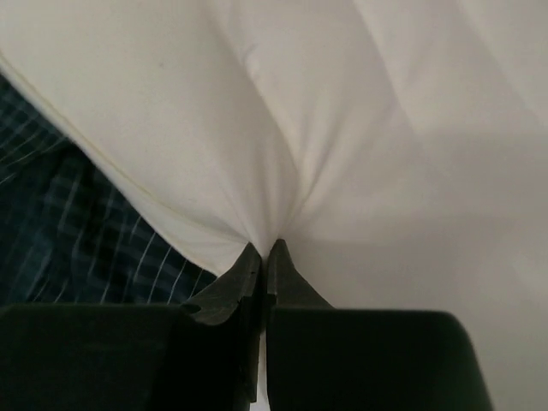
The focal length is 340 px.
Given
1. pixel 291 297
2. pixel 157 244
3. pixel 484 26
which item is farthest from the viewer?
pixel 157 244

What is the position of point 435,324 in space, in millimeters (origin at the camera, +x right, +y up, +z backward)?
(15, -12, -33)

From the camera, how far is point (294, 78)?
0.185m

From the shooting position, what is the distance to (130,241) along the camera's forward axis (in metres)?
0.280

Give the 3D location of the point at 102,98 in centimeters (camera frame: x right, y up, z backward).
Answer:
(-10.7, 6.2, -19.9)

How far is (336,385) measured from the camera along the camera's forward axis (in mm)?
29

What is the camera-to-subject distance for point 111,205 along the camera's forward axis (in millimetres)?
285

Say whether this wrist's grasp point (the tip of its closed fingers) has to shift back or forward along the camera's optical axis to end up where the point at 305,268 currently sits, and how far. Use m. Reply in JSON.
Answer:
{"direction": "forward", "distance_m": 0.042}

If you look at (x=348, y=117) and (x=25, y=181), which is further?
(x=25, y=181)

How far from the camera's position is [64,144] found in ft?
0.957

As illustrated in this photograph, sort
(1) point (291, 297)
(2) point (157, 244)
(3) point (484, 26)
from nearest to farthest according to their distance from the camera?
1. (1) point (291, 297)
2. (3) point (484, 26)
3. (2) point (157, 244)

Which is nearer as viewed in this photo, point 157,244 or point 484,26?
point 484,26

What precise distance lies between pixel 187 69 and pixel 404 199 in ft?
0.462

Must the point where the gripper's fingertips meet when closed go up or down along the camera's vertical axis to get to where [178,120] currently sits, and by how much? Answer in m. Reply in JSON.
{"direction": "up", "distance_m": 0.064}

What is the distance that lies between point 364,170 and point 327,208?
29 millimetres

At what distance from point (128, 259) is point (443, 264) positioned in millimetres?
238

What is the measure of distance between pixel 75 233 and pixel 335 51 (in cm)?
25.3

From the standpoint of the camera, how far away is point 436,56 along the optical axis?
0.183 metres

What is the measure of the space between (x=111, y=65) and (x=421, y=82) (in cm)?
18.0

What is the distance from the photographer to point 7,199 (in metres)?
0.298

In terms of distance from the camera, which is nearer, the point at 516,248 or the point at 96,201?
the point at 516,248

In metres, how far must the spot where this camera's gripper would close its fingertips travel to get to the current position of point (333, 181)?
0.061

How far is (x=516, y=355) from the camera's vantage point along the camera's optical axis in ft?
0.614

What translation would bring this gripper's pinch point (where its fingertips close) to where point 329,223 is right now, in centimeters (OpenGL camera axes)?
(3.3, 0.7, -4.1)

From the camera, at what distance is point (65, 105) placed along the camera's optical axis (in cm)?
20.8

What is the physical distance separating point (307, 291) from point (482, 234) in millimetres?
146

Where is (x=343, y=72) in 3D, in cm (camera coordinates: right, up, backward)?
(3.4, 7.2, -18.3)
